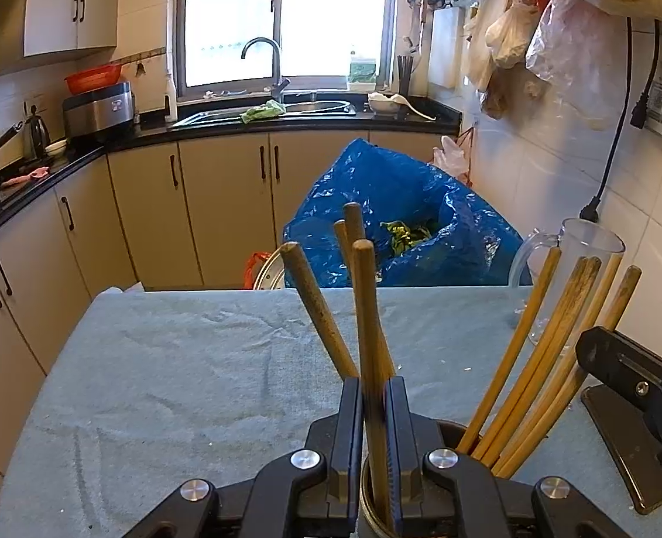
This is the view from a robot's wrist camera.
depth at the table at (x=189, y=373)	35 cm
